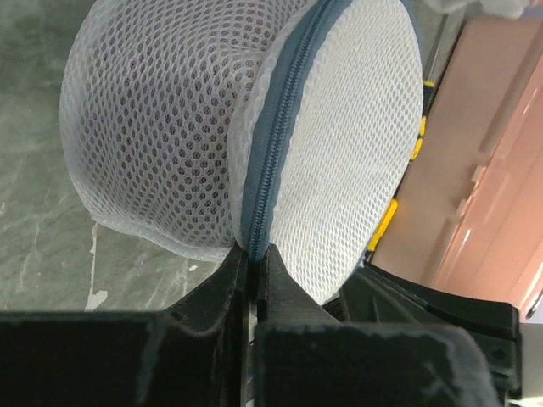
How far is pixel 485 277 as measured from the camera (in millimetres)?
472

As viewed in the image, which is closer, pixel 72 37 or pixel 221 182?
pixel 221 182

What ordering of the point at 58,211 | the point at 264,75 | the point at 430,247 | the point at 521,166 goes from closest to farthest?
the point at 264,75
the point at 58,211
the point at 521,166
the point at 430,247

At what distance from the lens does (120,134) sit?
0.494ft

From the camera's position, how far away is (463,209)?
0.456 meters

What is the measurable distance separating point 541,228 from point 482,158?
4.21 inches

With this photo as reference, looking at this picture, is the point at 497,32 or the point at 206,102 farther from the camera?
the point at 497,32

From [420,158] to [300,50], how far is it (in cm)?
43.7

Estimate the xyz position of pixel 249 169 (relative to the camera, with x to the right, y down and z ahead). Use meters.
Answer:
(-0.007, -0.011, 0.123)

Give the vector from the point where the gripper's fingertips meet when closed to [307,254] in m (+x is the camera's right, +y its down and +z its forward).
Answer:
(0.025, 0.009, 0.049)

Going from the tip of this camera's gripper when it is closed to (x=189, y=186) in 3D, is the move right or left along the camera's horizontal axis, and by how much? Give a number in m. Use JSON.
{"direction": "left", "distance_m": 0.027}

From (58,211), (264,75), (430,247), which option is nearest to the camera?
(264,75)

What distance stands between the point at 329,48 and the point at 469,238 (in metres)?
0.414

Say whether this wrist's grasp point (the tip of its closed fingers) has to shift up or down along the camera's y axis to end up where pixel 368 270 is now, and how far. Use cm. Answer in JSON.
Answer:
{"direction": "down", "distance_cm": 2.7}

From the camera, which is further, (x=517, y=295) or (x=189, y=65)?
(x=517, y=295)

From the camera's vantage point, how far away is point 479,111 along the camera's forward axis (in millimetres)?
446

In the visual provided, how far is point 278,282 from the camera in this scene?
9.7 cm

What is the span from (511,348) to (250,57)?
0.219 metres

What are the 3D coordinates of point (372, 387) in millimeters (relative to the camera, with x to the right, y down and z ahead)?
(8, 15, 30)

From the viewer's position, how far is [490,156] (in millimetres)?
434

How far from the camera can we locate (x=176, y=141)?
0.142m

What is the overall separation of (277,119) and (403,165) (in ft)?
0.462

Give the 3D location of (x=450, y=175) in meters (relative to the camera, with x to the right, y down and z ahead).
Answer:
(0.233, -0.036, 0.473)

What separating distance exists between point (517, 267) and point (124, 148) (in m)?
0.483

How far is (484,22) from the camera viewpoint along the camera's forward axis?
44.9cm

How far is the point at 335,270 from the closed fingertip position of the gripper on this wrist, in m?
0.086

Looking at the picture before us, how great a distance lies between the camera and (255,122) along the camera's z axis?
0.123 metres
